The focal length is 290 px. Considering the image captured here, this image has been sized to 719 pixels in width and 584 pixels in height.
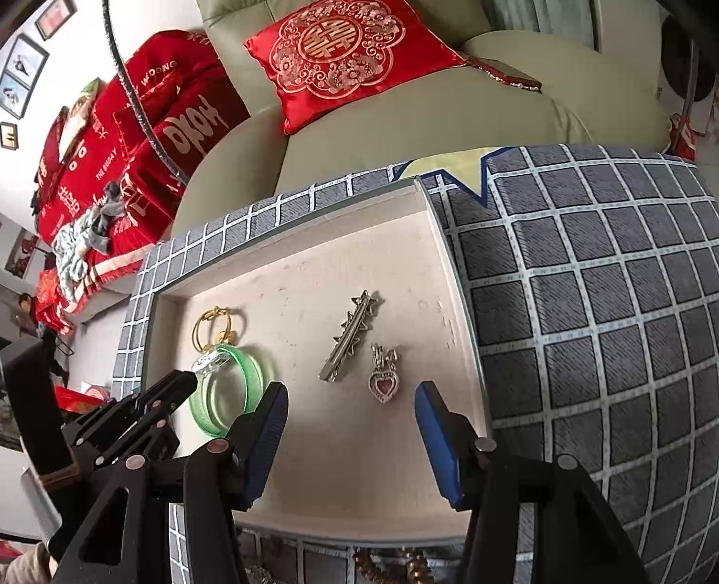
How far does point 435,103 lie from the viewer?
39.2 cm

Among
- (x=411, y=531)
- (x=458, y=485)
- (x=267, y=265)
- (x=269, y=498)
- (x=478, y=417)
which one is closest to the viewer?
(x=458, y=485)

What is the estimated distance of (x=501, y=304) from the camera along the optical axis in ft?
0.537

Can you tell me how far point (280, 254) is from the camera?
0.787ft

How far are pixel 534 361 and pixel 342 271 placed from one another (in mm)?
143

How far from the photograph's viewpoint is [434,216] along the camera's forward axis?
168mm

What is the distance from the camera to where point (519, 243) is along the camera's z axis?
173 millimetres

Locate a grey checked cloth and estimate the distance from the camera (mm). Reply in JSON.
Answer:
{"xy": [597, 300], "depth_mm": 138}

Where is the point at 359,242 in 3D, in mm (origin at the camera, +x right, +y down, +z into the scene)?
(0, -37, 219)

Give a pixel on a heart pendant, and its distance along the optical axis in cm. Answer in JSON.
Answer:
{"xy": [383, 377], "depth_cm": 16.8}

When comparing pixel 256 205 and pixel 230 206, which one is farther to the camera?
pixel 230 206

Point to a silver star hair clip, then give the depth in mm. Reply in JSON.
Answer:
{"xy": [351, 338], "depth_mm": 183}

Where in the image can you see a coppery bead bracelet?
(397,583)

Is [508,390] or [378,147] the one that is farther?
[378,147]

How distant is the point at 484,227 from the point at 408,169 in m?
0.089

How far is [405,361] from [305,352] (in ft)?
0.232

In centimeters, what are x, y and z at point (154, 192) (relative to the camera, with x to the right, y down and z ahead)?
(-54.8, -28.2, 62.0)

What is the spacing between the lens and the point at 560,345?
0.456ft

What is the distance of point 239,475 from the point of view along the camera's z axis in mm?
63

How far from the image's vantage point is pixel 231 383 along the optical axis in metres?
0.213

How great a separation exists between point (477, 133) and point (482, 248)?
251 mm
